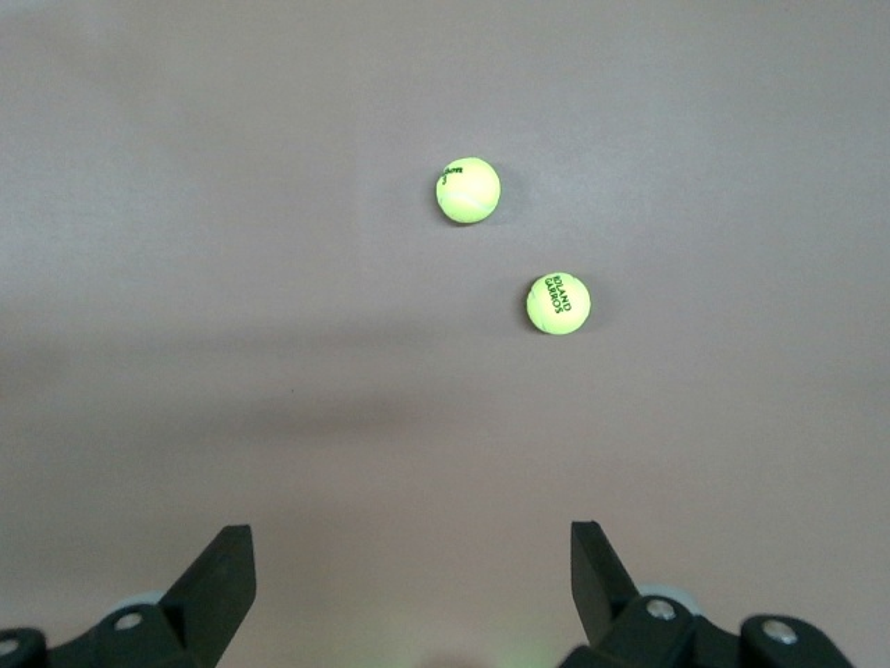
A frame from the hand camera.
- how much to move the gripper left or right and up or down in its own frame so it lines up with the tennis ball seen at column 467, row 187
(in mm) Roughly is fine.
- Right: 35 millimeters, then up: 166 millimeters
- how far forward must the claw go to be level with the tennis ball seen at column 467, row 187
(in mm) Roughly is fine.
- 406 millimeters
